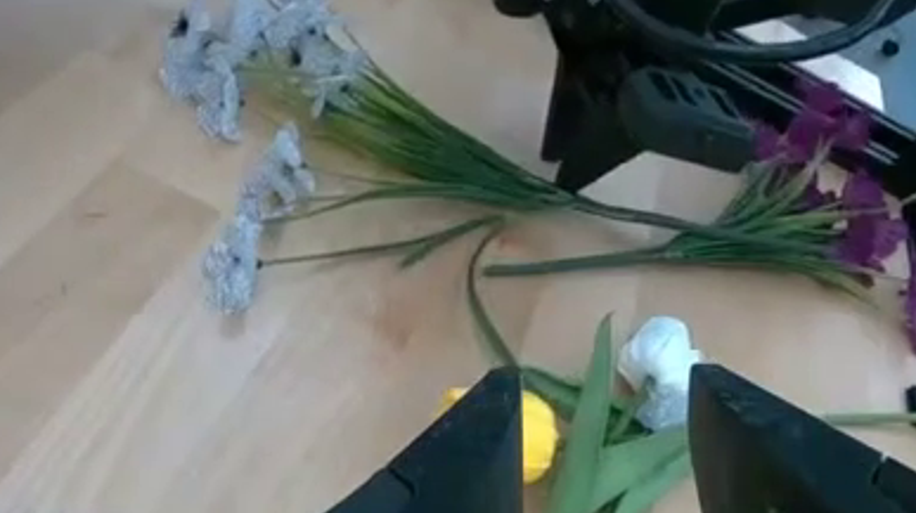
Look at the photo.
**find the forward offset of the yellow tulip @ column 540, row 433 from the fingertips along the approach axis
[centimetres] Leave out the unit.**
14.4

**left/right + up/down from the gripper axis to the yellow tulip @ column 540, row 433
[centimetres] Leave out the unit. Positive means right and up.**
[-0.6, -10.1]

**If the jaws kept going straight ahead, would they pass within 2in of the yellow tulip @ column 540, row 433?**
No.

